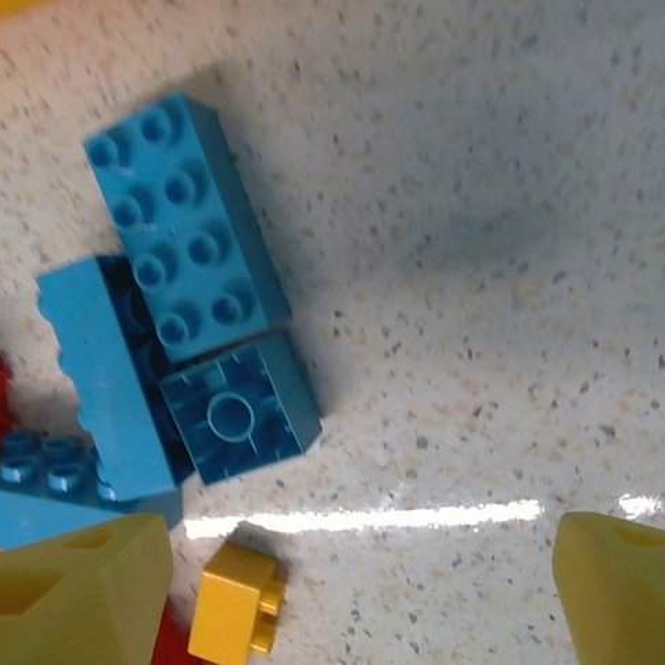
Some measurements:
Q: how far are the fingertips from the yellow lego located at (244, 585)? 9 cm
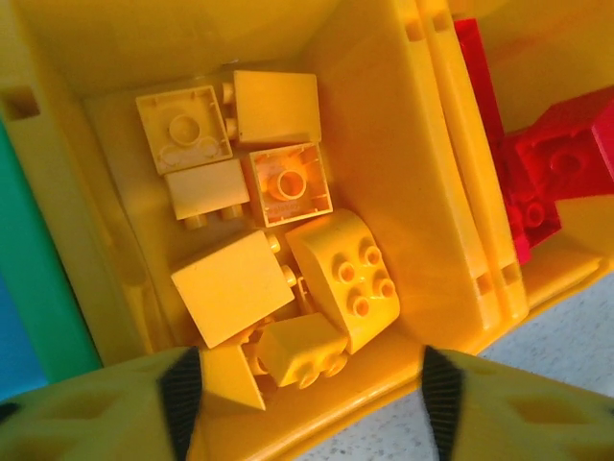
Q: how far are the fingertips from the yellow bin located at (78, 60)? 12 cm
